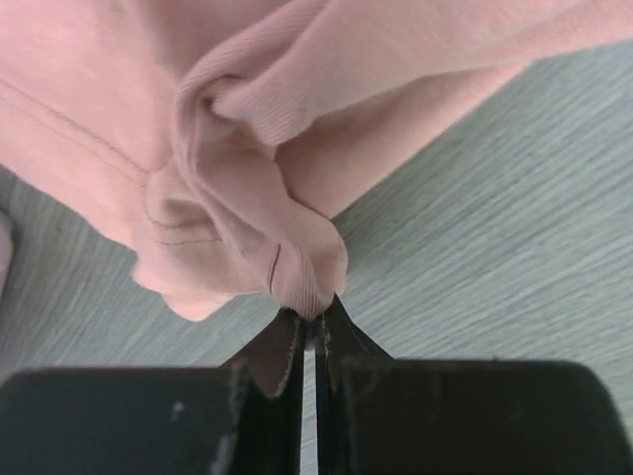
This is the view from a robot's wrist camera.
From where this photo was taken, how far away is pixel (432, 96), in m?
Looks like 0.105 m.
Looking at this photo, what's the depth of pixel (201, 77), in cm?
It's about 10.9 cm away.
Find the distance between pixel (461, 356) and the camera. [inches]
About 6.6 in.
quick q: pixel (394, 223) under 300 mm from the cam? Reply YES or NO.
YES
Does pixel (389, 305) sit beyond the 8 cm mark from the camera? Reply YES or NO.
YES
